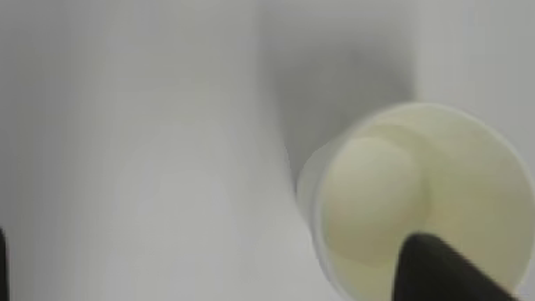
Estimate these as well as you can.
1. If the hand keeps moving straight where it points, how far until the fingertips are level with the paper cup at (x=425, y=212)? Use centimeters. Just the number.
17.0
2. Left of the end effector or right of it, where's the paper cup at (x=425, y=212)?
right
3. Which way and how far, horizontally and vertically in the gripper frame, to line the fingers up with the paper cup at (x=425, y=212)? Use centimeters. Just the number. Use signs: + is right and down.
(10.1, 9.6)
